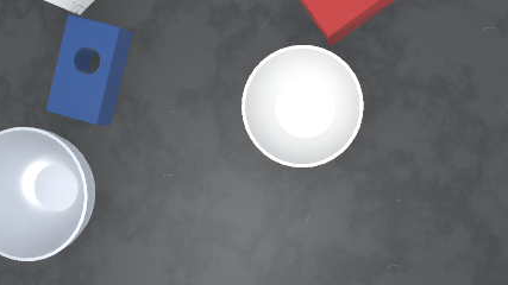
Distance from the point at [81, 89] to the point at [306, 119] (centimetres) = 21.9
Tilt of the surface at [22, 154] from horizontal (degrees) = 47
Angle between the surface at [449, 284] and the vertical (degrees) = 90
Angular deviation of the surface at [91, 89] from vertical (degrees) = 90
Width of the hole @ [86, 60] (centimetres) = 2.7
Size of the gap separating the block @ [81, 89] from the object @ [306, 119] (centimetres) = 13.4
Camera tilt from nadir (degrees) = 13
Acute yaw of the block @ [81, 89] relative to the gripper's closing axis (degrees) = 74
